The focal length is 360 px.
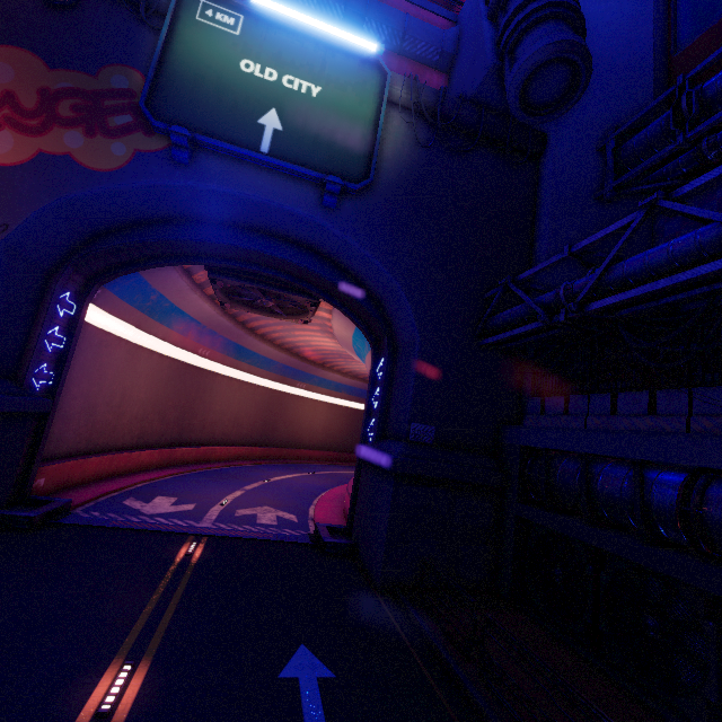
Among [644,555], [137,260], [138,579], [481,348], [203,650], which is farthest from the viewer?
[137,260]

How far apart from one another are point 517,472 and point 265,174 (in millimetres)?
13584

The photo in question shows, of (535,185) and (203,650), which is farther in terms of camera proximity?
(535,185)

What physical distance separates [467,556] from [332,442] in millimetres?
37657

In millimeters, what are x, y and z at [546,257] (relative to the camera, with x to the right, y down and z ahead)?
(7410, -4122, 14414)

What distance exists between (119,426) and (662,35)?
32.2 metres

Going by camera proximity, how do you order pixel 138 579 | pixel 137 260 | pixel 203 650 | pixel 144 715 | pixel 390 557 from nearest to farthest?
pixel 144 715 → pixel 203 650 → pixel 138 579 → pixel 390 557 → pixel 137 260

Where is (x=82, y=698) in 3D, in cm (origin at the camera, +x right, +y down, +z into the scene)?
(-443, 538, 575)

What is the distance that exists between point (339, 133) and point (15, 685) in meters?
16.0

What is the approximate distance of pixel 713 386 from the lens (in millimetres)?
7574

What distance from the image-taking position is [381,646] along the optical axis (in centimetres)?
843

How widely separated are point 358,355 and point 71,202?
62.2 feet

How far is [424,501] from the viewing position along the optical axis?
12133mm

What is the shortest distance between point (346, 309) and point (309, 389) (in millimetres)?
28599

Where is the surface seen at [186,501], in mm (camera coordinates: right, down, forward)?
(-8751, 7052, 18125)

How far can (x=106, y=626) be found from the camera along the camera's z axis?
7.59 m

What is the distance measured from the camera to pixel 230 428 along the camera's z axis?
113 ft

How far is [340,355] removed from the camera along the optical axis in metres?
38.3

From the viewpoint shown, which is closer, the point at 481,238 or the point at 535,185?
the point at 481,238

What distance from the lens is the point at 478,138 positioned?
48.1ft

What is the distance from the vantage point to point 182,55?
11938 mm

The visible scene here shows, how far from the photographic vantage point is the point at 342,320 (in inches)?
818

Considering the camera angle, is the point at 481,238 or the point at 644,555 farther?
the point at 481,238
